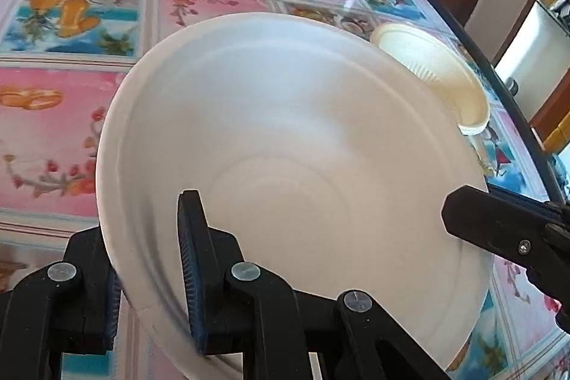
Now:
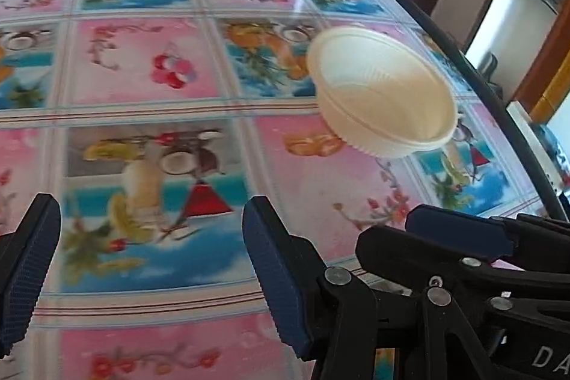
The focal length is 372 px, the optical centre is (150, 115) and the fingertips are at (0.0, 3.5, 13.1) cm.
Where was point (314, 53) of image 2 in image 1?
[373, 42]
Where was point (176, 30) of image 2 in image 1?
[250, 7]
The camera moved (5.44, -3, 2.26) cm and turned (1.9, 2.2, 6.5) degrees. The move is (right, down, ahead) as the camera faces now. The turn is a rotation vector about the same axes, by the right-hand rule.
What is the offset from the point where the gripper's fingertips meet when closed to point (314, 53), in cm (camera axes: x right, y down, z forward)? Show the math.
Match in image 1: (373, 42)
Lens distortion: too large to triangulate
Estimated depth ≈ 27.3 cm
Right of the camera ≈ 13.1 cm
Down from the camera ≈ -4.9 cm
From the fingertips = (right, down, depth) - fingertips = (13.1, -4.9, 27.3) - (0.0, 3.5, 13.1) = (13.1, -8.4, 14.2) cm
If I closed now, would that point be between the fingertips? no
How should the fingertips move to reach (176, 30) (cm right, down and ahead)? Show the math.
Match in image 1: (250, 7)
Lens distortion: too large to triangulate
Estimated depth ≈ 36.6 cm
Right of the camera = (x - centre x) · depth / focal length = (176 - 150) · 36.6 / 372 = 2.6 cm
Down from the camera = (y - centre y) · depth / focal length = (30 - 115) · 36.6 / 372 = -8.4 cm
From the fingertips = (right, down, depth) - fingertips = (2.6, -8.4, 36.6) - (0.0, 3.5, 13.1) = (2.6, -11.9, 23.5) cm
If I closed now, would that point be between the fingertips? no
